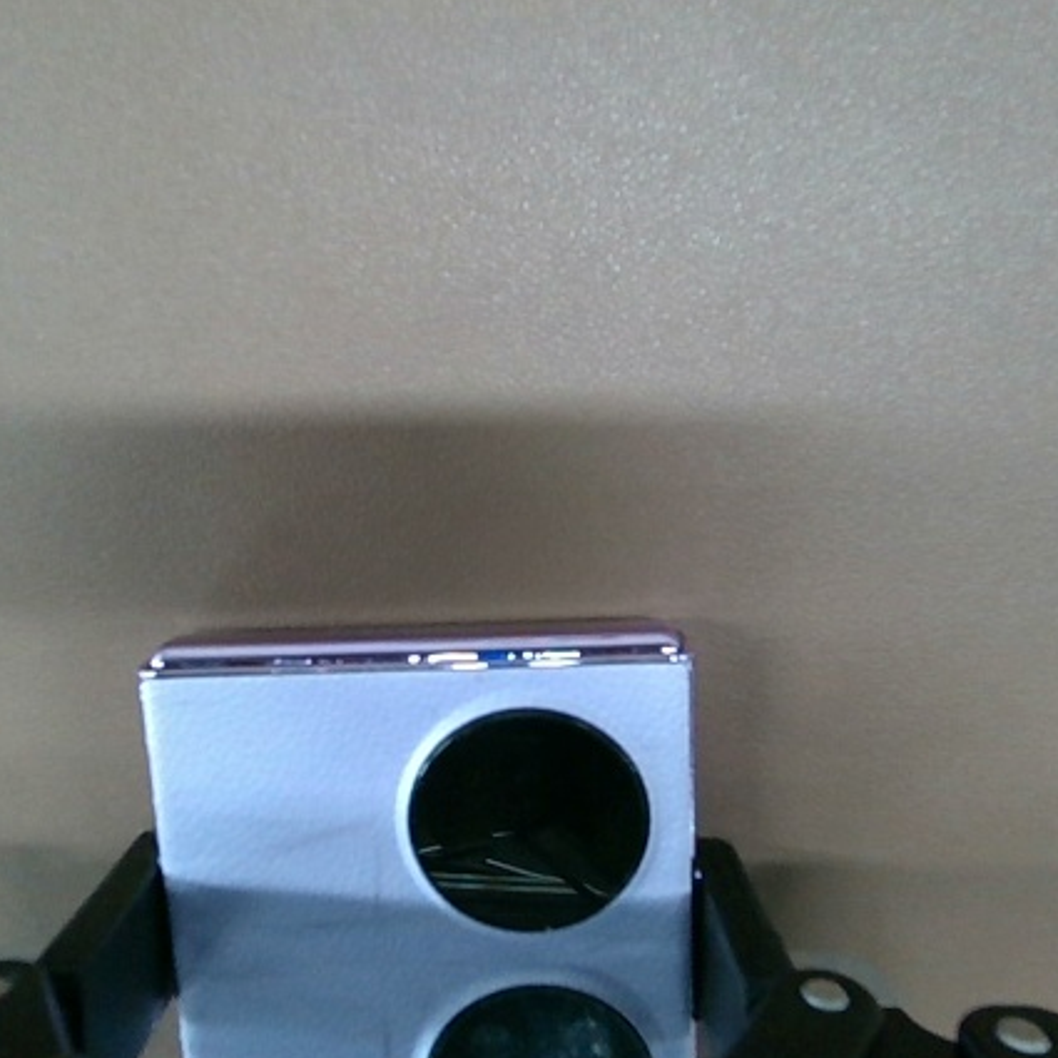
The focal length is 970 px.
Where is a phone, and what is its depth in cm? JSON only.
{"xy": [426, 830], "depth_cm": 12.6}
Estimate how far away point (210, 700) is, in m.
0.126
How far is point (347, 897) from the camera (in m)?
0.128
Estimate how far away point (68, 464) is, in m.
0.139
